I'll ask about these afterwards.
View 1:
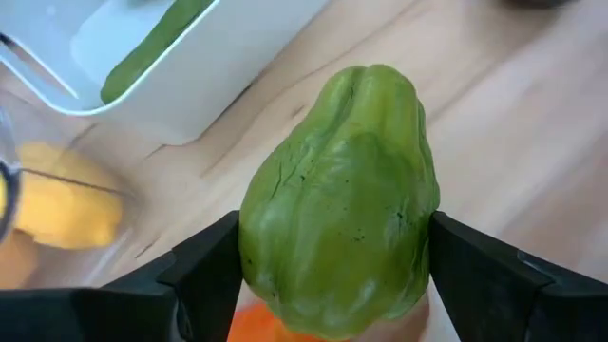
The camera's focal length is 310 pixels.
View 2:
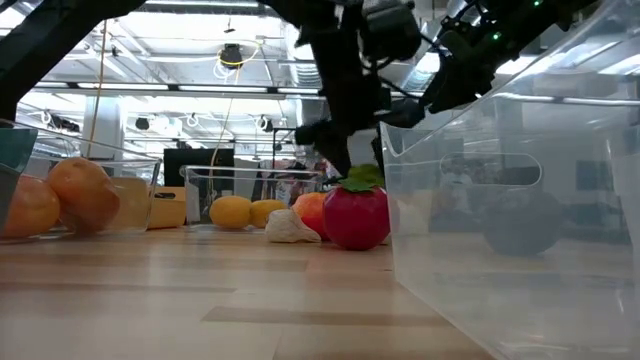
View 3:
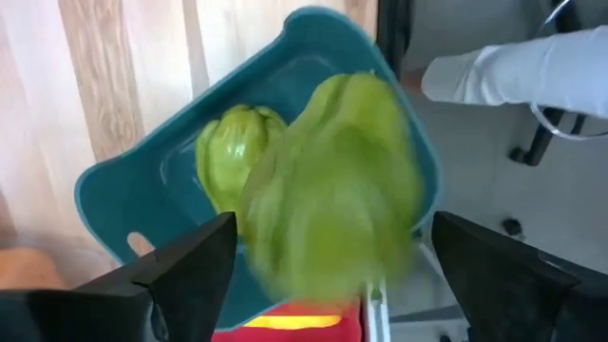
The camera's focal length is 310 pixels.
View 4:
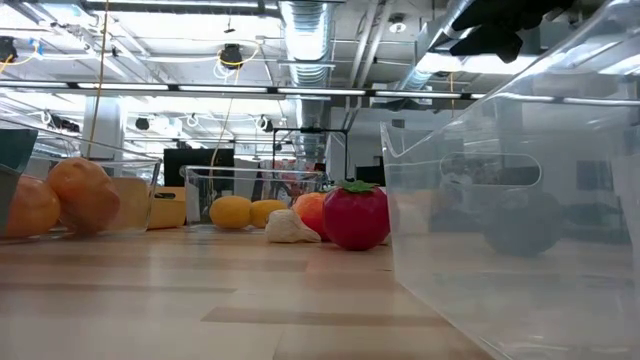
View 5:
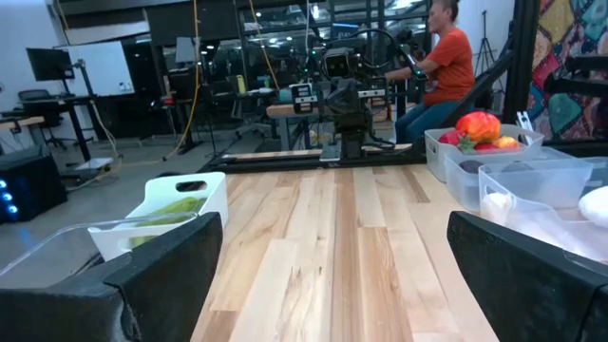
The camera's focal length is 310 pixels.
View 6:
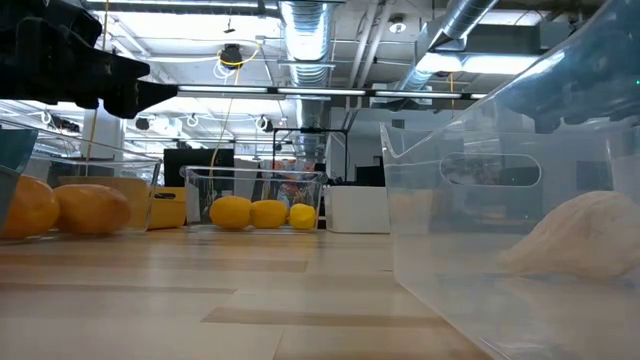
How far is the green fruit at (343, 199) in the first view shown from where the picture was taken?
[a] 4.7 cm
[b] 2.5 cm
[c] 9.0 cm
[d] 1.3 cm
c
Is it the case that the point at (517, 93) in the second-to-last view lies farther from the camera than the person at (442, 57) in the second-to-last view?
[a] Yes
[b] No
b
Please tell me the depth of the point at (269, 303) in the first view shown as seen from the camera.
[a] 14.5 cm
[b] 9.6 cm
b
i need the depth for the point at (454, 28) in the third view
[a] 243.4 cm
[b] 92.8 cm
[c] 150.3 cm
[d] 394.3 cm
b
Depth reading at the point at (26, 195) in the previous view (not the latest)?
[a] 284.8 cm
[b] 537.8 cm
a
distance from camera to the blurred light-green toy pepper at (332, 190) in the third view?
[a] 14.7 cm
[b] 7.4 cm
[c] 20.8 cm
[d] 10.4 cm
d
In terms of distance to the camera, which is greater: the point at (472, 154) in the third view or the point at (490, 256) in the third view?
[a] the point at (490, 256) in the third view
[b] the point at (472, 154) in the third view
b
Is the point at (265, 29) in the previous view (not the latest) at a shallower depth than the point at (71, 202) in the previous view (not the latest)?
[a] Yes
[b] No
b
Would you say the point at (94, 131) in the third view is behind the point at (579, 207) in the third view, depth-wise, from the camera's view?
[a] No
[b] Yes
a
